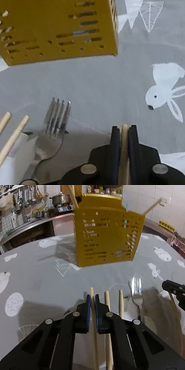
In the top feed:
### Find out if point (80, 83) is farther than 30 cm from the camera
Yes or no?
No

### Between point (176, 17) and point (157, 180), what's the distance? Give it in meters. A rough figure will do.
distance from point (176, 17) to point (157, 180) is roughly 0.23 m

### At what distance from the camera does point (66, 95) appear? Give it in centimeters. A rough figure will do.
The range from the camera to point (66, 95) is 19 cm.

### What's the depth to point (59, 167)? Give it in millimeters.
Relative to the camera, point (59, 167) sits at a depth of 148 mm.

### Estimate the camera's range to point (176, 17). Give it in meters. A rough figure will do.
The depth of point (176, 17) is 0.23 m.

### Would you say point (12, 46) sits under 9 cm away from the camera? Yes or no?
No

